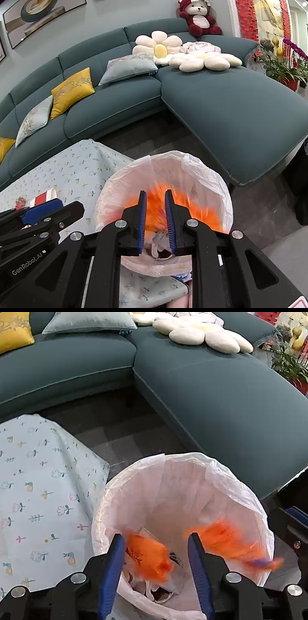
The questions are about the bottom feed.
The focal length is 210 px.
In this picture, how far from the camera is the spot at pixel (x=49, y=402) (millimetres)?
That's 793 mm.
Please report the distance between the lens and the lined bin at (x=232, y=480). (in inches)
The depth is 13 in.
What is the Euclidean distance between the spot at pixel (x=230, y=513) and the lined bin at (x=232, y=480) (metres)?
Close to 0.06 m.
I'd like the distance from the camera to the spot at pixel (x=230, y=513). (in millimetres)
Depth: 341 mm.
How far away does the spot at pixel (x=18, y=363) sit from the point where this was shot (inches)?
Looks like 25 in.
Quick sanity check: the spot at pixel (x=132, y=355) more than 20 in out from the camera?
Yes.
